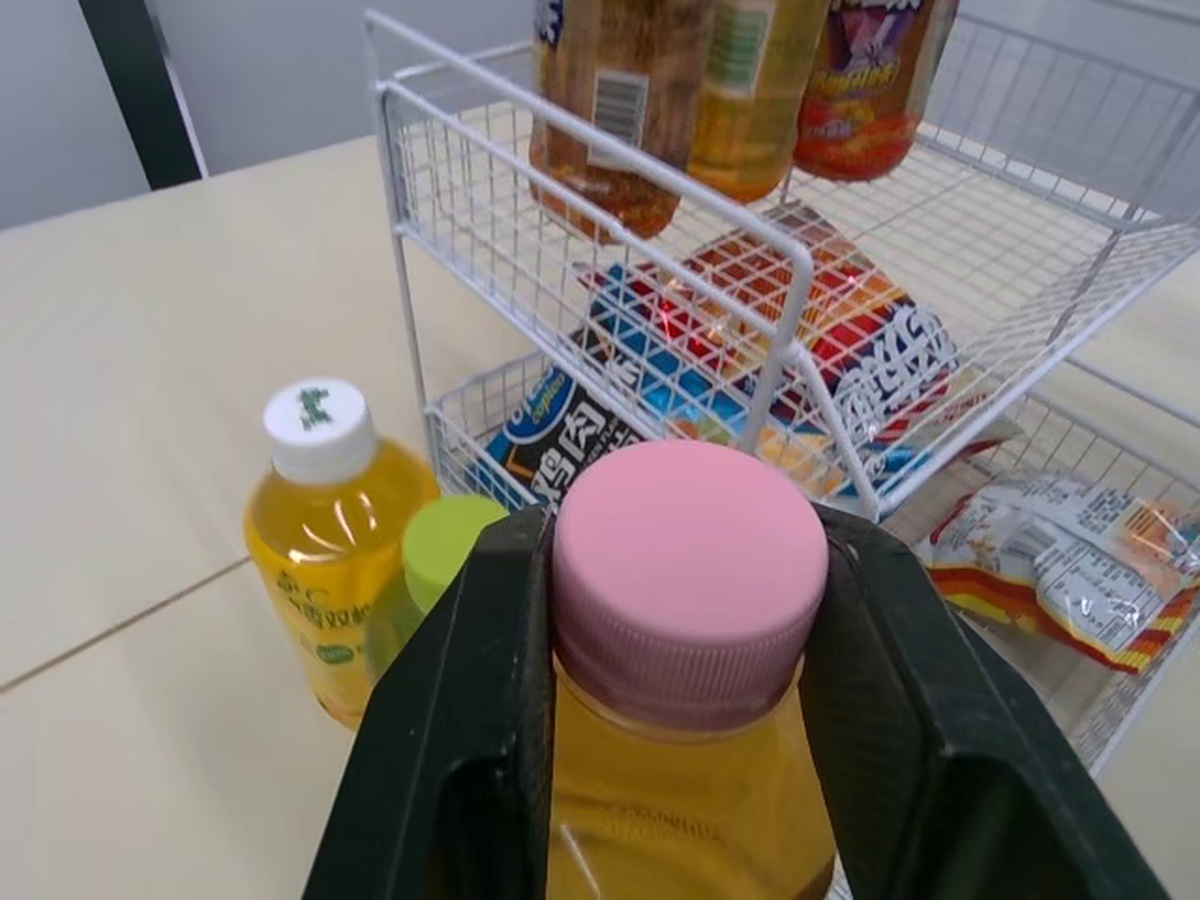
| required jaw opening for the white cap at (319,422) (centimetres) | 3 |
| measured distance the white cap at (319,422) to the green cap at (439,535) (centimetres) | 5 |
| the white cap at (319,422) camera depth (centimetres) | 21 |
